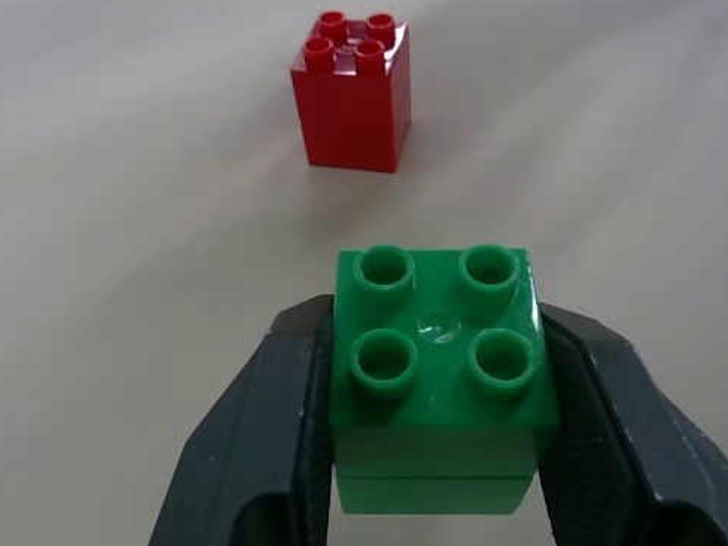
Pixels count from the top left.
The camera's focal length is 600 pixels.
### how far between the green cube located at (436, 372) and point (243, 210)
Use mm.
144 millimeters.

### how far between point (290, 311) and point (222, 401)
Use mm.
22 millimeters.

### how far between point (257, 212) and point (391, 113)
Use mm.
58 millimeters.

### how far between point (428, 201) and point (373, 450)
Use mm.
129 millimeters.

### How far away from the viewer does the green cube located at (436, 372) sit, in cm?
8.1 centimeters.

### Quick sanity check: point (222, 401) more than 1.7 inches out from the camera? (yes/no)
Yes.

